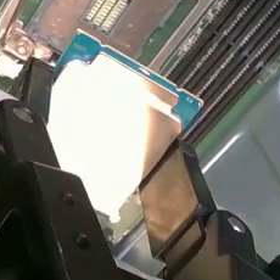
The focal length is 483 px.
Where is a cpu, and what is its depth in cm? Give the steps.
Pixel: (110, 124)
Endpoints: (51, 97), (159, 161)
Size in pixels = √((159 - 51)² + (161 - 97)²) = 126 px
Real size ≈ 3.9 cm
Depth = focal length × real size / size in pixels = 483 × 3.9 / 126 = 15.0 cm
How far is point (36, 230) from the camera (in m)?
0.080
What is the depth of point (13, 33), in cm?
21.9
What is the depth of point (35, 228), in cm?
8.1
